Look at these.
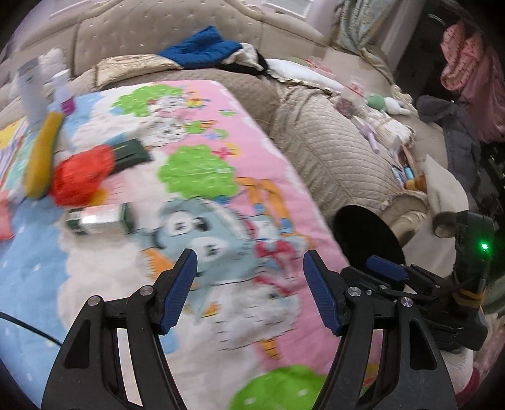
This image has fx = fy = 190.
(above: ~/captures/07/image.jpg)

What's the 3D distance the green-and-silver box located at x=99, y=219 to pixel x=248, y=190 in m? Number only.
0.166
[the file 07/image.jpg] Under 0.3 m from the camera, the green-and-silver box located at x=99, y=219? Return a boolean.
True
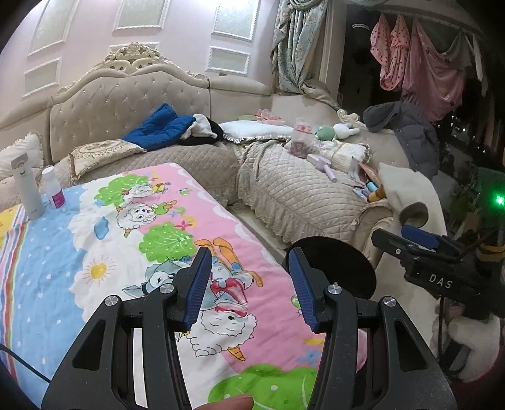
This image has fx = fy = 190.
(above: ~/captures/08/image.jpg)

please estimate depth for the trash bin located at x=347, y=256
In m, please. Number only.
0.406
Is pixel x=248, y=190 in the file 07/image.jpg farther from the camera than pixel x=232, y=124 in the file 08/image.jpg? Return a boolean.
False
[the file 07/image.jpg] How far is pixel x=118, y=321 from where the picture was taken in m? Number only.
0.058
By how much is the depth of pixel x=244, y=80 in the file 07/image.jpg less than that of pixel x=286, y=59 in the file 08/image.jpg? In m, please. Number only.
0.670
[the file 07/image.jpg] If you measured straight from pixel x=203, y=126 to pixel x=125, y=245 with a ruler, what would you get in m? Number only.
0.218
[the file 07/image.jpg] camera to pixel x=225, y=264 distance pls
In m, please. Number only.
0.160
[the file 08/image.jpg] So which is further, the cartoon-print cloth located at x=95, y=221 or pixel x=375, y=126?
pixel x=375, y=126
